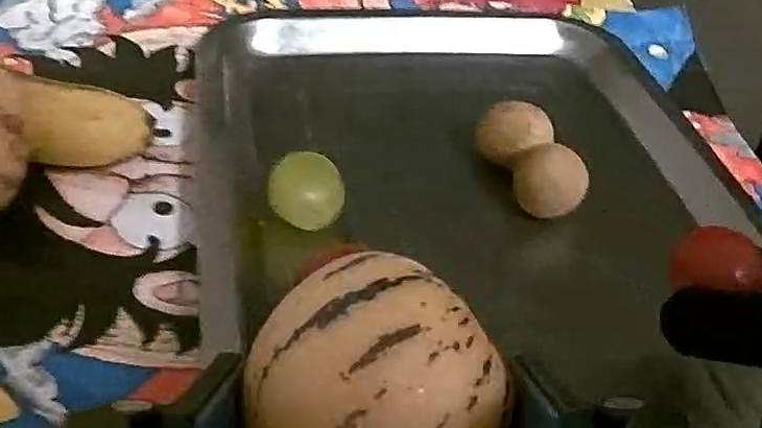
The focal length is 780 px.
Do you know how wide the green grape near (307, 191) is (m)?
0.025
The tray near (382, 93) from the green grape near (307, 191), distance (m)?
0.098
Is the green grape near (307, 191) nearer the camera than the striped melon, or is it the reverse?
striped melon
distance from the red cherry tomato near (713, 258) to the striped melon near (371, 389) (m)?
0.119
